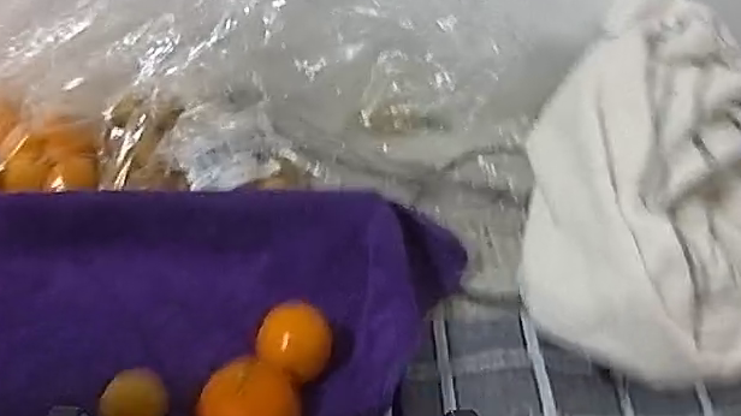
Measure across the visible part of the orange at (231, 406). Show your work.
Actual span ≈ 4.0 cm
Edges: (196, 415), (296, 390)
Span in pixels = √((296 − 196)² + (415 − 390)²) = 103 px
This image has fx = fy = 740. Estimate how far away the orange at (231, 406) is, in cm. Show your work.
Distance = focal length × actual span ÷ span in pixels = 740 × 4.0 ÷ 103 = 28.7 cm
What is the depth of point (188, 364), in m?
0.335
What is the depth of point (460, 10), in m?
0.418
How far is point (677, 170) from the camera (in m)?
0.304
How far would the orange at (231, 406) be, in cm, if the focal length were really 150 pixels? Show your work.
Distance = focal length × actual span ÷ span in pixels = 150 × 4.0 ÷ 103 = 5.8 cm
